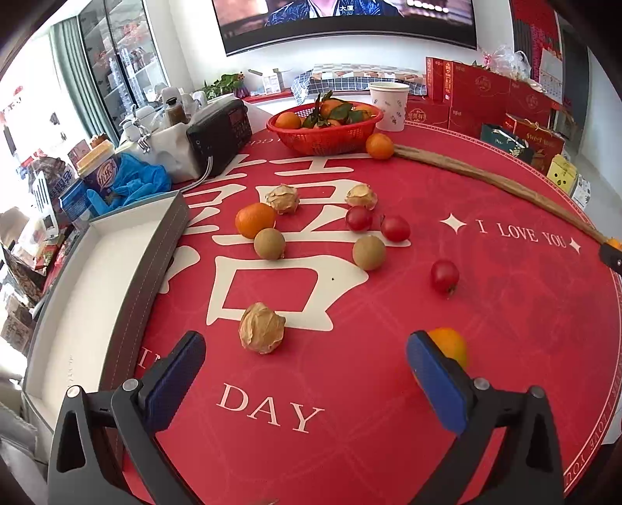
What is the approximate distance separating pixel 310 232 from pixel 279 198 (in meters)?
0.04

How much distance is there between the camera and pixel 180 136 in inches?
10.75

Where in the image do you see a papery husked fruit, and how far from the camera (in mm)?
[261,328], 134 mm

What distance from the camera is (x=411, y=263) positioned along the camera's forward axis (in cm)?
17.4

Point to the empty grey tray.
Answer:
(78, 280)

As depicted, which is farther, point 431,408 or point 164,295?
point 164,295

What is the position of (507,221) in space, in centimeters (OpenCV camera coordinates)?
(21.4, -4.7, 18.3)

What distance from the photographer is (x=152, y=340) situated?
165 mm

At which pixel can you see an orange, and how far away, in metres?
(451,346), 0.101 metres

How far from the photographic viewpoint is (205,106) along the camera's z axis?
31.1cm

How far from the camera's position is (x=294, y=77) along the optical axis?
1.39m

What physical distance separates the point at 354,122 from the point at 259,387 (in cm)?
31.1

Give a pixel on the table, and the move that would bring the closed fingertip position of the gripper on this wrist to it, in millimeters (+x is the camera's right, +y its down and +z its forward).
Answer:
[389,427], offset (48, 57, -25)

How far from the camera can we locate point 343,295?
0.17 m

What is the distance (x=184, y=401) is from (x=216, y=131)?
0.34 metres

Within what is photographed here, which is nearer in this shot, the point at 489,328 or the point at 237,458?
the point at 237,458

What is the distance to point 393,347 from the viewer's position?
0.14m

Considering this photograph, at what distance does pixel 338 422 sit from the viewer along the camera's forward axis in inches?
4.48

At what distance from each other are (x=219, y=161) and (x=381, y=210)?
245mm

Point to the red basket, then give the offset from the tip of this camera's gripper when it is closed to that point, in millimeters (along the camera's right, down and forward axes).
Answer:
[325,134], offset (25, -194, 129)

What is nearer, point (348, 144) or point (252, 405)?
point (252, 405)

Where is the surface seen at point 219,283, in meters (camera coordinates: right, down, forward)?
(-0.073, 0.015, 0.192)
